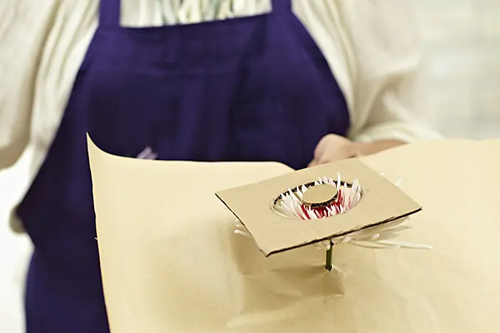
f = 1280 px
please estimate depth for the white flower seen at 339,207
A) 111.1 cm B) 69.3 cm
A) 111.1 cm
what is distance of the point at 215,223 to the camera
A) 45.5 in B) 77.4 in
A) 45.5 in
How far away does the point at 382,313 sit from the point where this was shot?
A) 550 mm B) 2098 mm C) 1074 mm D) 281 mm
C) 1074 mm
